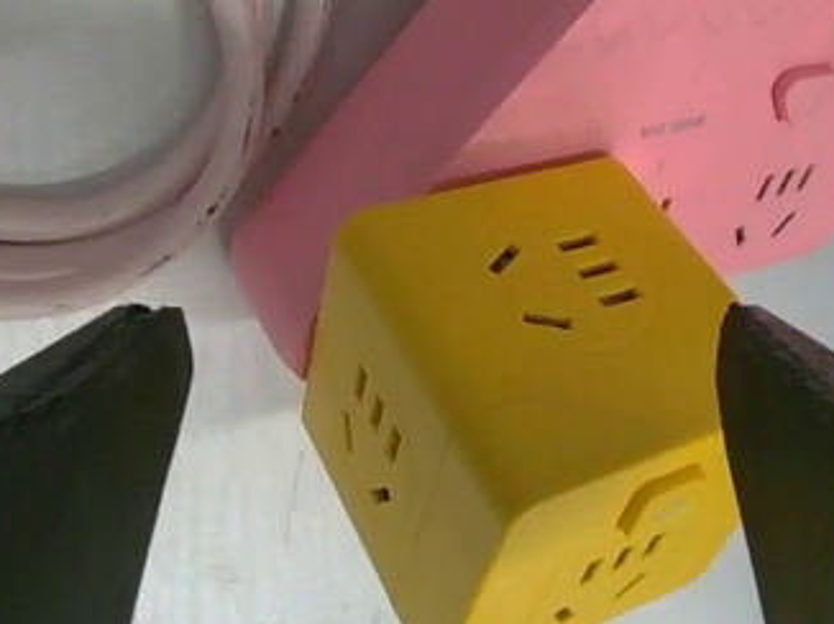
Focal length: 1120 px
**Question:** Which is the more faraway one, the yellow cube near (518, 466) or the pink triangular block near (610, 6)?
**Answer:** pink triangular block

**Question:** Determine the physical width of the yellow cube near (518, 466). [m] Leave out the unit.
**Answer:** 0.074

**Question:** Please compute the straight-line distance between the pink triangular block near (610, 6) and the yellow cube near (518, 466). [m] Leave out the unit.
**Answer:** 0.078

